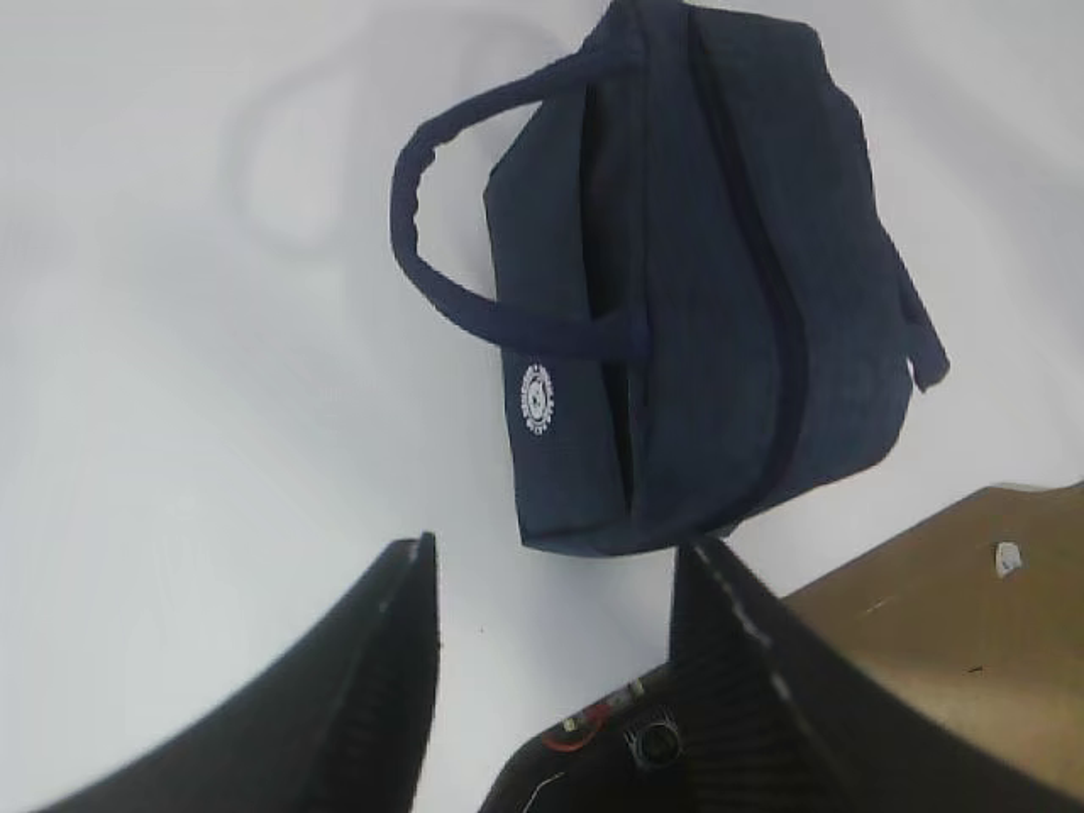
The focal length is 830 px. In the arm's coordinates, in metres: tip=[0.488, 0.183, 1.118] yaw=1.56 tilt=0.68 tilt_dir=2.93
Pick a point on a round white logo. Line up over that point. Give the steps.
Round white logo: at (536, 390)
Going straight down, the gripper lands at: (443, 622)
Offset right in the picture ≈ 0.035 m
Offset up in the picture ≈ 0.105 m
Picture right, in the arm's axes = (cos(yaw), sin(yaw)) = (cos(1.56), sin(1.56)) = (0.011, 1.000)
Picture up, in the arm's axes = (-sin(yaw), cos(yaw)) = (-1.000, 0.011)
Move = offset right · picture right + offset up · picture up = 0.035 · (0.011, 1.000) + 0.105 · (-1.000, 0.011) = (-0.105, 0.036) m
Target = tip + move = (0.488, 0.183) + (-0.105, 0.036) = (0.383, 0.219) m
Distance to move = √((-0.105)² + 0.036²) = 0.111 m
Lined up to begin with (within 0.02 m)? 0.111 ≥ 0.02, so no
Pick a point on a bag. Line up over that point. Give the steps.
Bag: at (708, 322)
Going straight down, the gripper lands at: (443, 622)
Offset right in the picture ≈ 0.078 m
Offset up in the picture ≈ 0.100 m
Picture right, in the arm's axes = (cos(yaw), sin(yaw)) = (cos(1.56), sin(1.56)) = (0.011, 1.000)
Picture up, in the arm's axes = (-sin(yaw), cos(yaw)) = (-1.000, 0.011)
Move = offset right · picture right + offset up · picture up = 0.078 · (0.011, 1.000) + 0.100 · (-1.000, 0.011) = (-0.099, 0.079) m
Target = tip + move = (0.488, 0.183) + (-0.099, 0.079) = (0.389, 0.262) m
Distance to move = √((-0.099)² + 0.079²) = 0.127 m
Lined up to begin with (within 0.02 m)? 0.127 ≥ 0.02, so no
